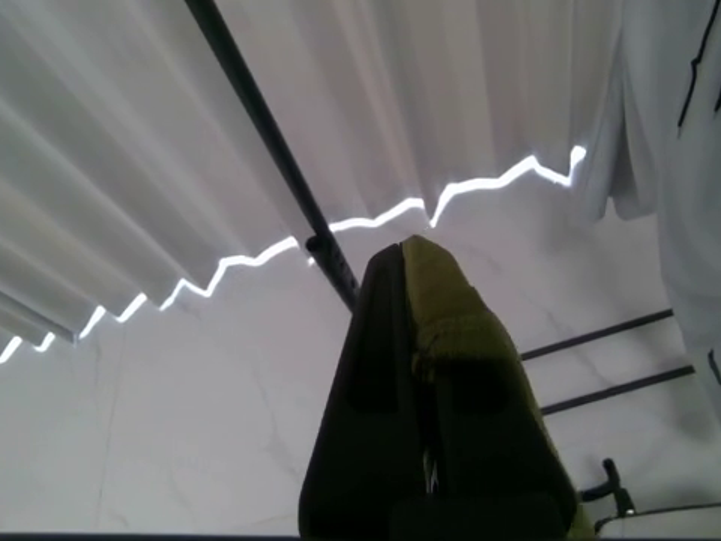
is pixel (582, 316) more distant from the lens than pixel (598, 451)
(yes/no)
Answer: yes
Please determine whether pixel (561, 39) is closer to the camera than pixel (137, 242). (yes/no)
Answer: yes
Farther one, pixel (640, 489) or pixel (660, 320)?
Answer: pixel (660, 320)
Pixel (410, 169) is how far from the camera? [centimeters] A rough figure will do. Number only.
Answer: 144
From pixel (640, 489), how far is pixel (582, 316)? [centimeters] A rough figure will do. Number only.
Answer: 41
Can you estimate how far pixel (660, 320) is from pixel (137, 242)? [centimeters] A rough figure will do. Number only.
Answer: 145
